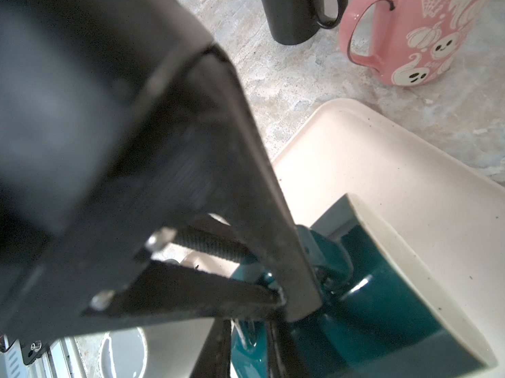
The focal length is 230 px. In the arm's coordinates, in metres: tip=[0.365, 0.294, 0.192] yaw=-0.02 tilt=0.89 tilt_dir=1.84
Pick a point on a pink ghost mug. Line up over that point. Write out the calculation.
Pink ghost mug: at (429, 2)
Spot straight below the gripper: (251, 316)
Offset right in the image ≈ 0.126 m
Offset up in the image ≈ 0.203 m
Image right, in the arm's axes = (cos(yaw), sin(yaw)) = (cos(-0.02), sin(-0.02)) = (1.000, -0.020)
Image up, in the arm's axes = (-sin(yaw), cos(yaw)) = (0.020, 1.000)
Move = offset right · image right + offset up · image up = 0.126 · (1.000, -0.020) + 0.203 · (0.020, 1.000) = (0.130, 0.200) m
Target = tip + move = (0.365, 0.294) + (0.130, 0.200) = (0.495, 0.494) m
Distance to move = √(0.130² + 0.200²) = 0.239 m
Lined up before moving (within 0.02 m)? 0.239 ≥ 0.02, so no
